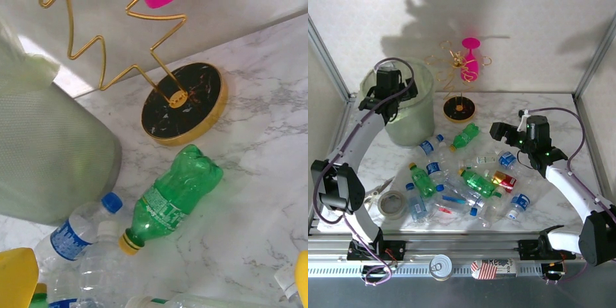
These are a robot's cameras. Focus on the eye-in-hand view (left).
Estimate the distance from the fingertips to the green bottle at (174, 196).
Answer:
215 mm, roughly.
